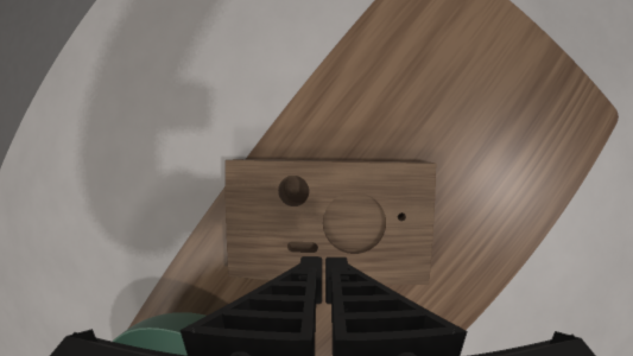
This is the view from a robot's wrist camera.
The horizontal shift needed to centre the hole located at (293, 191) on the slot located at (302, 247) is 4.1cm.
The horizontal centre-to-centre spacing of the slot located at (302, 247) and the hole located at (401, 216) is 7.3cm.
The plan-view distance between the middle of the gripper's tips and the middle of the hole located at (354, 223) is 1.3cm.
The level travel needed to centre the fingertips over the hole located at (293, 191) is 3.5cm.
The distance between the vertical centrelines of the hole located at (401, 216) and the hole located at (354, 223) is 3.3cm.
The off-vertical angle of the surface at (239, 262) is 90 deg.
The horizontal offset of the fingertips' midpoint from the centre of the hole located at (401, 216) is 4.3cm.
